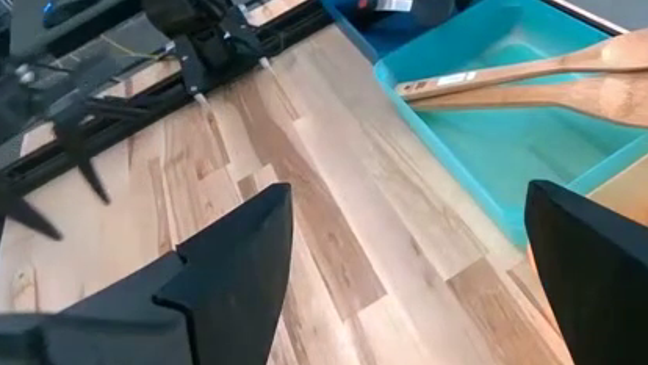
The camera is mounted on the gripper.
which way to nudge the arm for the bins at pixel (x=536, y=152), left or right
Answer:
Right.
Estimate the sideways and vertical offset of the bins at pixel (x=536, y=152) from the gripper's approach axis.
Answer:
143mm to the right, 143mm down.
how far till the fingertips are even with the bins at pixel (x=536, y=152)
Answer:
334mm.
